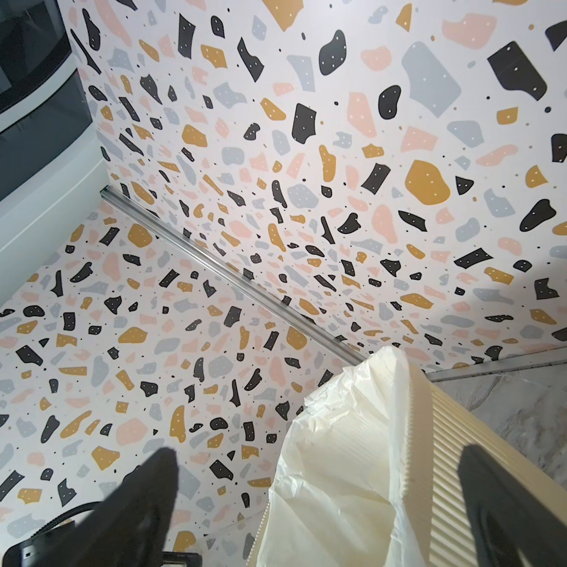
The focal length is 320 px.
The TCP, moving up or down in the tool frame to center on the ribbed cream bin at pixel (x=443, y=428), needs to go 0.096 meters down.
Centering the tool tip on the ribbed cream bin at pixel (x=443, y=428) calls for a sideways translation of 0.086 meters to the right.
